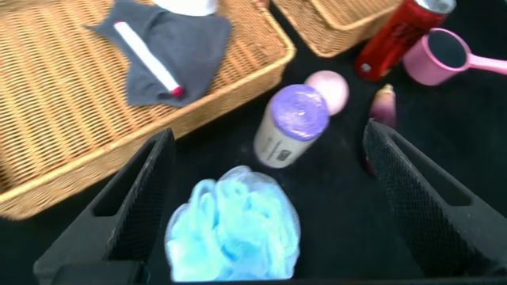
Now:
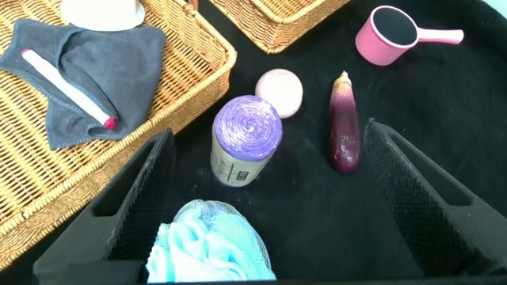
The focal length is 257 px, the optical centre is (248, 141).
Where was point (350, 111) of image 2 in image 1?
[389, 120]
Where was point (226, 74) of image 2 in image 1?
[281, 67]
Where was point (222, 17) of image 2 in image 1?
[282, 18]
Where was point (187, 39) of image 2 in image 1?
[251, 32]
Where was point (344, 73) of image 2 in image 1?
[389, 85]
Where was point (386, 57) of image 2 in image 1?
[433, 77]
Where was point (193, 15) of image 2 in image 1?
[262, 11]
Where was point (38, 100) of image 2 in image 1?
[122, 63]
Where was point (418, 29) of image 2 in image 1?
[471, 55]
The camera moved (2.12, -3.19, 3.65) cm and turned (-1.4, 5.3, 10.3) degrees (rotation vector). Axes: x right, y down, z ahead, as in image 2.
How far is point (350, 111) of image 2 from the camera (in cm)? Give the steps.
Match in image 1: (389, 120)
Lens distortion: small
Corrected for the turn = (389, 120) rotated by (1.4, -5.3, -10.3) degrees = (354, 93)
Parallax in y = 93 - 111 = -18 px
Pixels from centre = 93 - 141 = -48 px
Depth = (focal length * move down - pixels from centre * move ahead) / parallax = (257 * (-3.19) - (-48) * 3.65) / (-18) = (-819.83 - (-175.2)) / (-18) = -644.63 / (-18) = 35.8 cm
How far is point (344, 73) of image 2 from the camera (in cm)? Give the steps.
Match in image 1: (389, 85)
Lens distortion: small
Corrected for the turn = (389, 85) rotated by (1.4, -5.3, -10.3) degrees = (348, 60)
Parallax in y = 60 - 73 = -13 px
Pixels from centre = 60 - 141 = -81 px
Depth = (focal length * move down - pixels from centre * move ahead) / parallax = (257 * (-3.19) - (-81) * 3.65) / (-13) = (-819.83 - (-295.65)) / (-13) = -524.18 / (-13) = 40.3 cm
